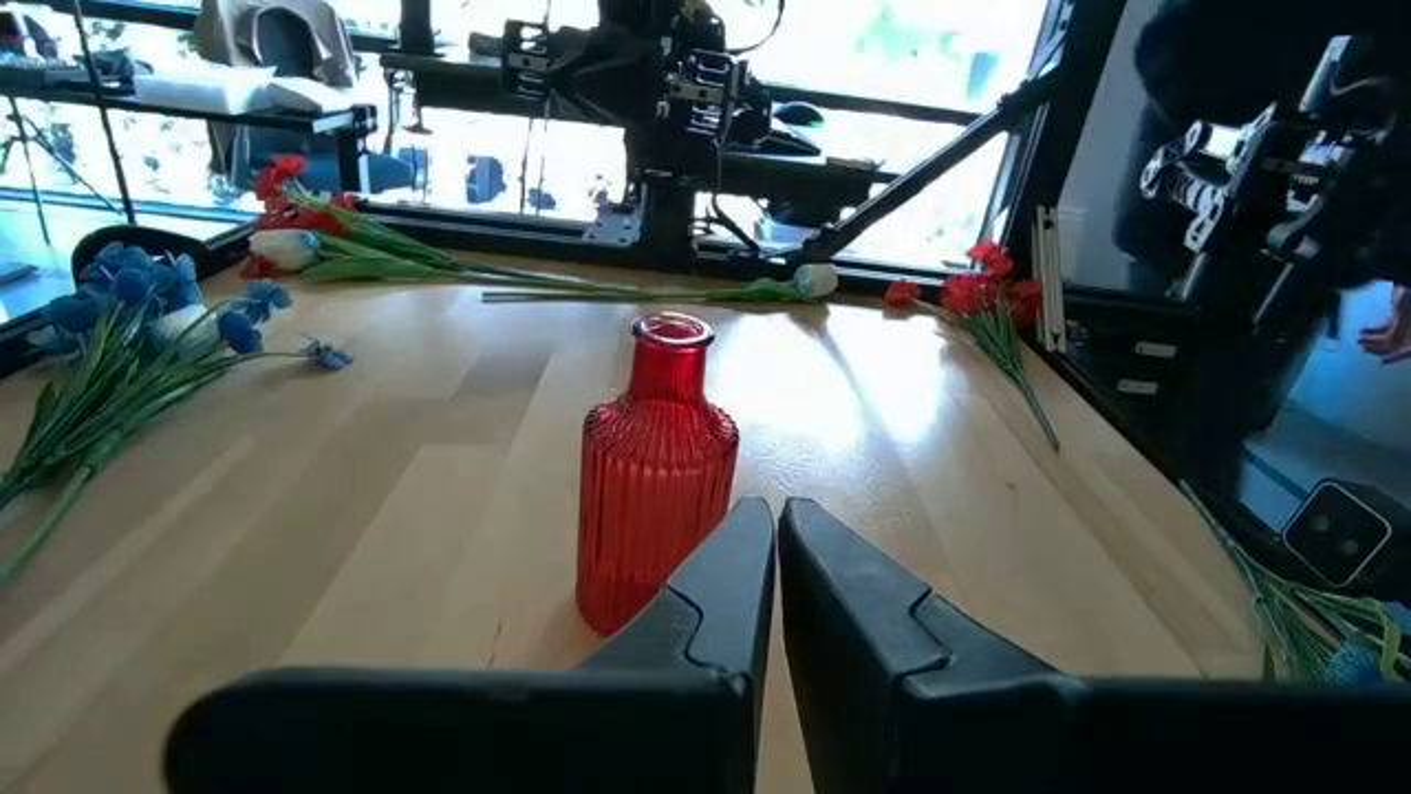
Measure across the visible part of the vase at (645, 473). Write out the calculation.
True span ≈ 5.7 cm
Edges: (580, 471), (732, 477)
Span in pixels = √((732 − 580)² + (477 − 471)²) = 152 px
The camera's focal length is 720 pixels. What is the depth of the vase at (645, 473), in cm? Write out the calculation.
Depth = focal length × true span ÷ span in pixels = 720 × 5.7 ÷ 152 = 27.0 cm
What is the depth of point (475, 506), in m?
0.355
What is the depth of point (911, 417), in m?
0.512
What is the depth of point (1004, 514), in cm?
41.4
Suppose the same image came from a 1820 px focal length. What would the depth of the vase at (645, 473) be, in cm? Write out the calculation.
Depth = focal length × true span ÷ span in pixels = 1820 × 5.7 ÷ 152 = 68.2 cm
